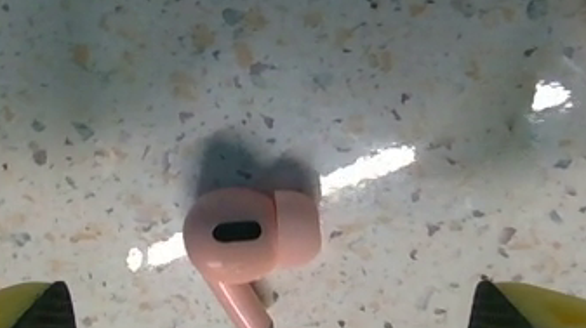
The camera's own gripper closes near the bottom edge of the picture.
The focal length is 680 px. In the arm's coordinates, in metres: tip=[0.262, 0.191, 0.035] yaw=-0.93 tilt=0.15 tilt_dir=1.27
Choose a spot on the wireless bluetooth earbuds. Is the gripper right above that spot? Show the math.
Wireless bluetooth earbuds: at (251, 233)
Where the gripper would land: (278, 259)
Error right in the picture ≈ -0.004 m
Error up in the picture ≈ 0.004 m
Picture right, in the arm's axes = (cos(yaw), sin(yaw)) = (cos(-0.93), sin(-0.93)) = (0.598, -0.802)
Picture up, in the arm's axes = (-sin(yaw), cos(yaw)) = (0.802, 0.598)
Move = error right · picture right + error up · picture up = -0.004 · (0.598, -0.802) + 0.004 · (0.802, 0.598) = (0.001, 0.006) m
Target = tip + move = (0.262, 0.191) + (0.001, 0.006) = (0.263, 0.197) m
Length of the move = √(0.001² + 0.006²) = 0.006 m
Lined up (within 0.02 m)? 0.006 < 0.02, so yes
